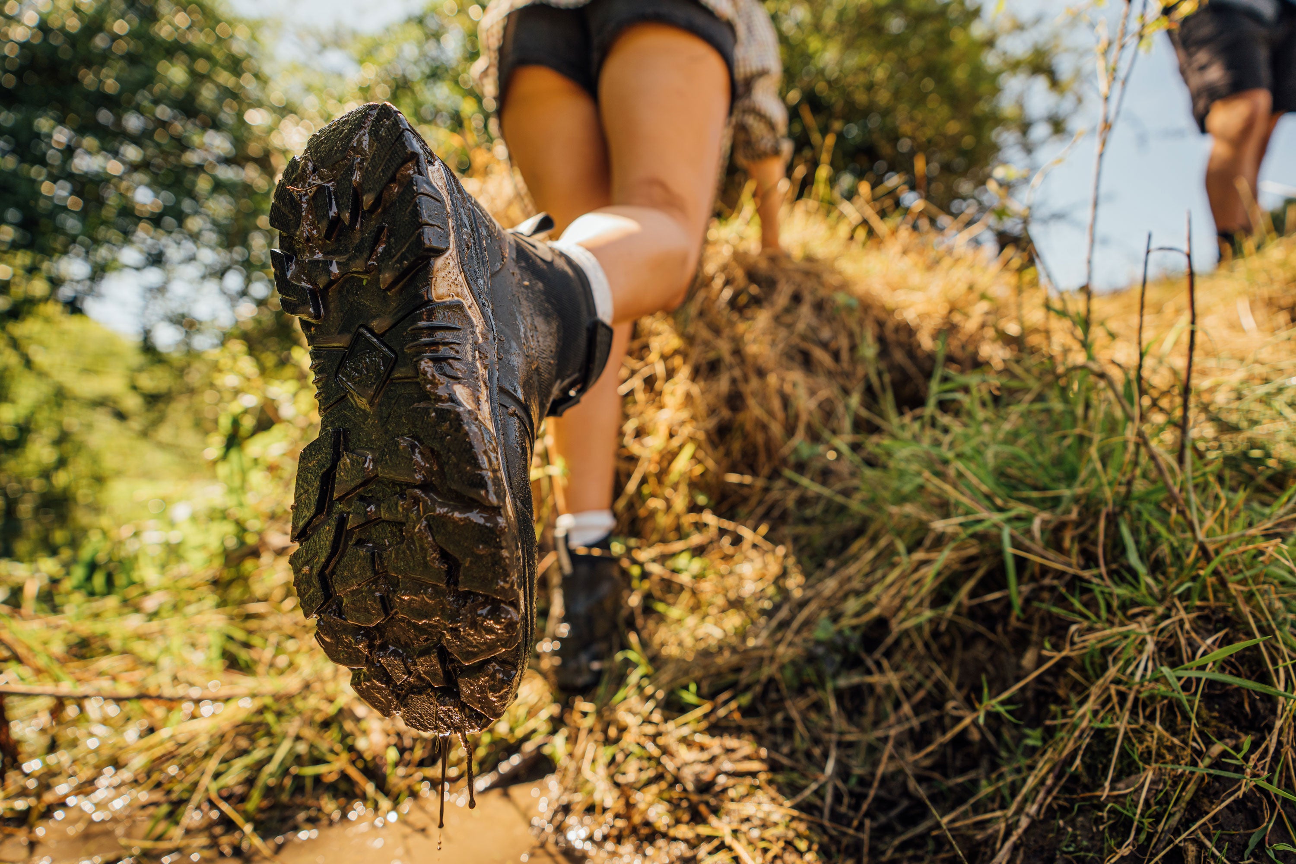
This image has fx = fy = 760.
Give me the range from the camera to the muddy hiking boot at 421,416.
Estimated at 32.9 centimetres.
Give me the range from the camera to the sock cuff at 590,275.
Estimated at 43.6 centimetres.
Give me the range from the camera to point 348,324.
Estimated at 35.2 centimetres.
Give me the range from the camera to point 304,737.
Estimated at 58.7 centimetres.
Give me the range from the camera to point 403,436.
Estimated at 33.2 centimetres.
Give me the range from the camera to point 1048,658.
Estimated at 46.6 centimetres.
